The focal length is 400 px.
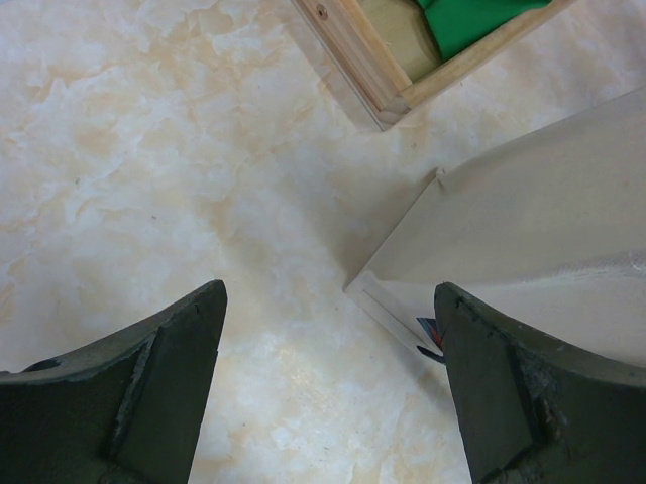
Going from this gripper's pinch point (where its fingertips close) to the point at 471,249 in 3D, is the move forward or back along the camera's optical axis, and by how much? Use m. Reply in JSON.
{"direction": "forward", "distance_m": 0.064}

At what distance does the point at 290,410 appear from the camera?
1.015 feet

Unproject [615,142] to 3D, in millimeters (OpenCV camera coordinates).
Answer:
(140, -49, 191)

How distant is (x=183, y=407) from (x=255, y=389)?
20.9 centimetres

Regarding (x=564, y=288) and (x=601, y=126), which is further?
(x=601, y=126)

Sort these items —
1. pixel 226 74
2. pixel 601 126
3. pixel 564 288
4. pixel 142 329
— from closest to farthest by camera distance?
pixel 142 329
pixel 564 288
pixel 601 126
pixel 226 74

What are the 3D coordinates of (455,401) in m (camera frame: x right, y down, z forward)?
(0.040, 0.051, 0.124)

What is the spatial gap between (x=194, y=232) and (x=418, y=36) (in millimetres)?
274

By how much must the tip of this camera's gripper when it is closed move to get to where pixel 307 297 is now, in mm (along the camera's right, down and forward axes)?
(-18, 26, 173)

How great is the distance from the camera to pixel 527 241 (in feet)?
0.588

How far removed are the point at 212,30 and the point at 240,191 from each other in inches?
5.37

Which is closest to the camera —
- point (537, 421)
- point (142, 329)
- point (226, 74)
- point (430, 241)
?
point (537, 421)

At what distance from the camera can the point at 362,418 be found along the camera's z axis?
12.77 inches

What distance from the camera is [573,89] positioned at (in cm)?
42.4

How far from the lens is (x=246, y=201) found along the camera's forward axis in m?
0.317

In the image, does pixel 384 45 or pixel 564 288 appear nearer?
pixel 564 288

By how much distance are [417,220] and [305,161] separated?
0.106m

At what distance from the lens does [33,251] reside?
0.273 metres

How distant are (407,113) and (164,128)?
7.54 inches

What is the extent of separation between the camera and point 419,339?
13.09 inches

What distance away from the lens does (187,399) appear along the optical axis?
0.111m

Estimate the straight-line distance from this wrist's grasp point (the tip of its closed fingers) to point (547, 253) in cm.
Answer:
8.9

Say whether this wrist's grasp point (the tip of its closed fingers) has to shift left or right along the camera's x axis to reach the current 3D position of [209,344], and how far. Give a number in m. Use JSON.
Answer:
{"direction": "left", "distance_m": 0.040}

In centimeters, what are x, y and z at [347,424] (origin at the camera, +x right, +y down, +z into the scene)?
(1.6, 14.8, 32.1)

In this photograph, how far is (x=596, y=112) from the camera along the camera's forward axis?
225mm

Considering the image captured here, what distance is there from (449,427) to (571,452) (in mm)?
314

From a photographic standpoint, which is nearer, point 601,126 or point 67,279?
point 601,126
